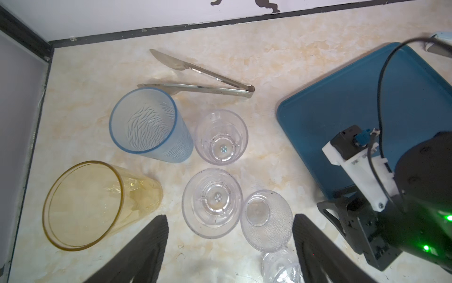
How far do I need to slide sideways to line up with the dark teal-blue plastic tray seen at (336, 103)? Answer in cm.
23.8 centimetres to the right, roughly.
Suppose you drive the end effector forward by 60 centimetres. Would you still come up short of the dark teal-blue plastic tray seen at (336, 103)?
no
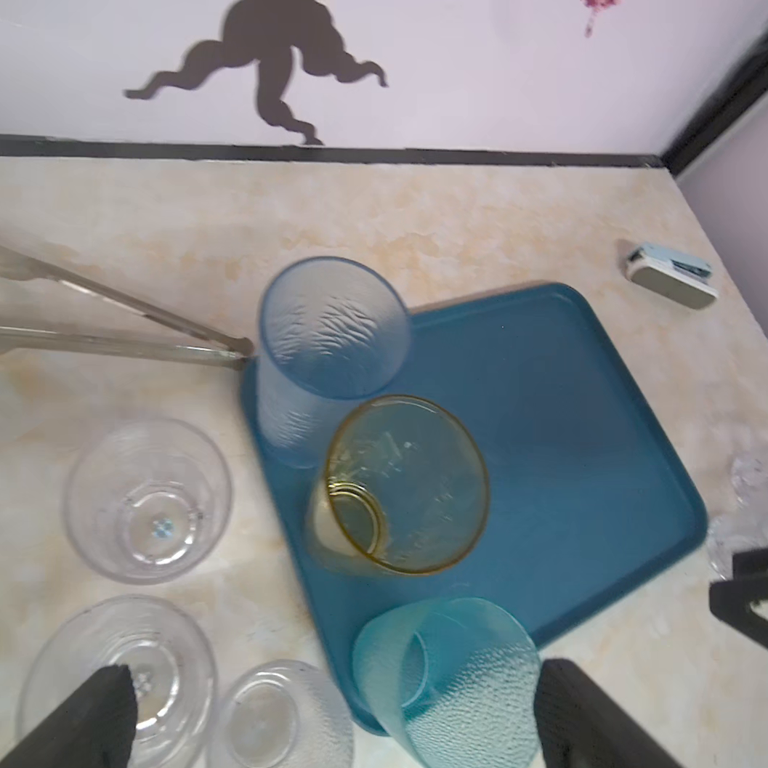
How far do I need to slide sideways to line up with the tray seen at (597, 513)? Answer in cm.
23.5 centimetres to the right, roughly.
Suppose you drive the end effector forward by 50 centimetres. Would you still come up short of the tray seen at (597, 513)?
no
